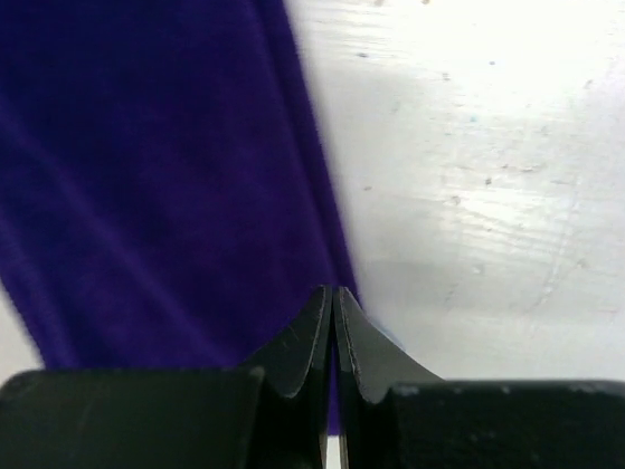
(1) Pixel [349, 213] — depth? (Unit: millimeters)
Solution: 177 mm.
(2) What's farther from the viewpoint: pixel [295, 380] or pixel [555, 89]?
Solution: Pixel [555, 89].
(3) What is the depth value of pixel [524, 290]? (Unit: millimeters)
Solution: 178 mm.
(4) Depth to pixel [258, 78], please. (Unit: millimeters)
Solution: 159 mm.
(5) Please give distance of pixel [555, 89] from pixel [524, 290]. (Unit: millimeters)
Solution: 79 mm.
